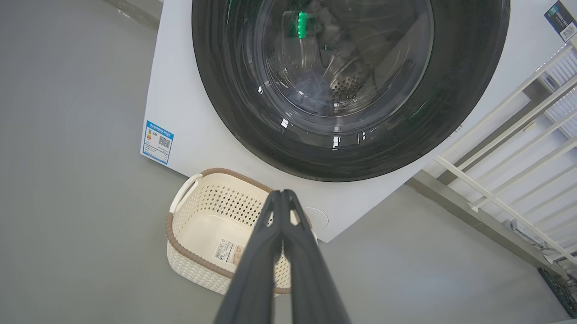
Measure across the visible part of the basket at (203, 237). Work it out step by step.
Physical size ≈ 23.0 cm
Endpoints: (185, 277), (233, 171)
Apparent size = √((233 − 185)² + (277 − 171)²) = 116 px
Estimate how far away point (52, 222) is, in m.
0.393
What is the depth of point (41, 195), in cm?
41.1
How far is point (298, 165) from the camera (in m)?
0.468
